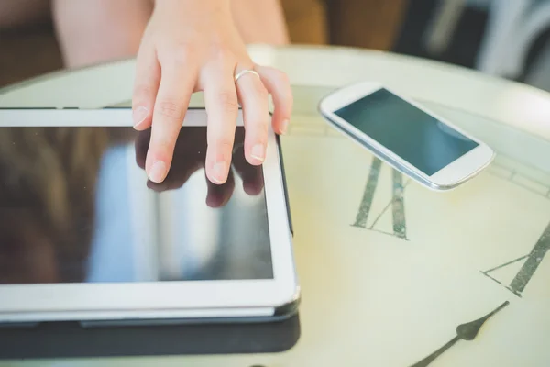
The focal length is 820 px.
between the white smartphone @ <407, 135> and the surface at <117, 216> which is further from camera
The white smartphone @ <407, 135>

The surface at <165, 277> is it farther from camera than the surface at <42, 135>?
No

Depth estimate for the smartphone screen @ <406, 130>, please. I need it in inches.
22.4 inches

I need to know if the surface at <267, 190> is closer than 9 inches to the camera.
No

